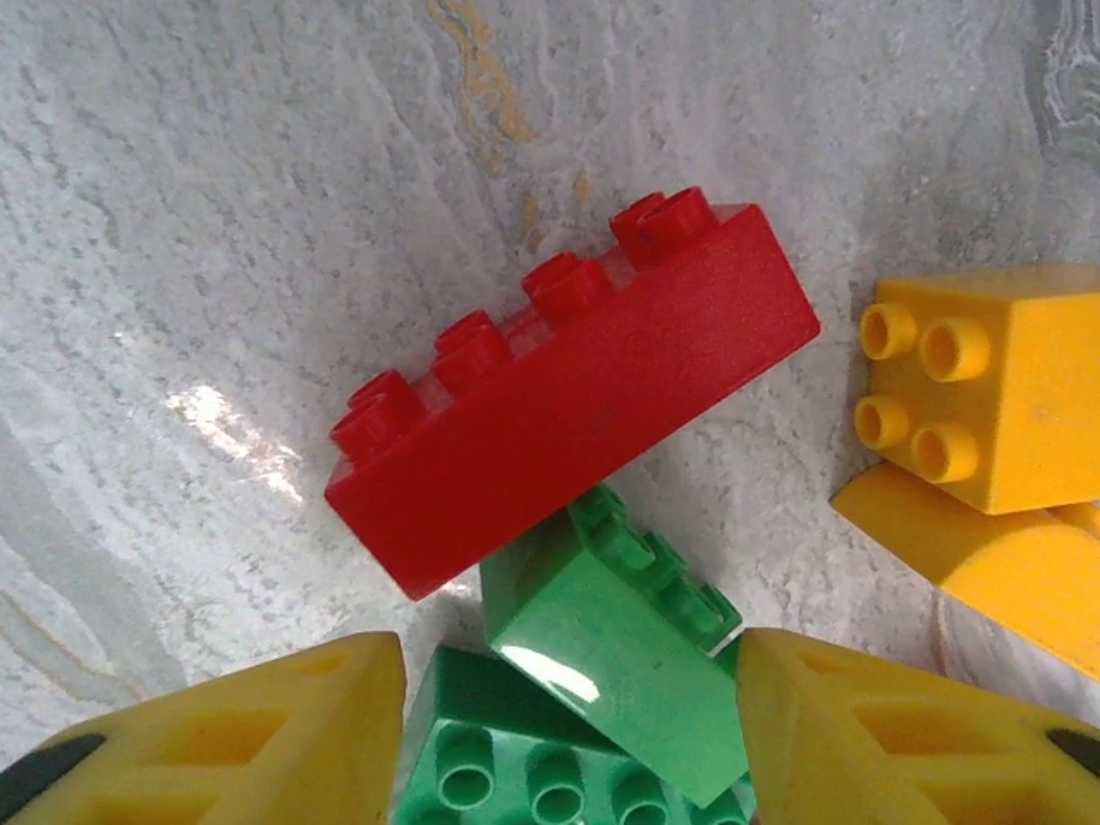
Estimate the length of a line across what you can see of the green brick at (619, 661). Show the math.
Real span: about 2.5 cm
Edge pixels: (574, 710), (694, 582)
Apparent span = sqrt((694 - 574)^2 + (710 - 582)^2) = 175 px
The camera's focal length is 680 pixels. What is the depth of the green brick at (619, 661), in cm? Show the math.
Distance = focal length * real span / apparent span = 680 * 2.5 / 175 = 9.7 cm
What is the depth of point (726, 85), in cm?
10.6
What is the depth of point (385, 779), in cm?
8.6
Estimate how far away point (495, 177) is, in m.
0.10
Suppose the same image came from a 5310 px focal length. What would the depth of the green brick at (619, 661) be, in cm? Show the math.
Distance = focal length * real span / apparent span = 5310 * 2.5 / 175 = 75.9 cm
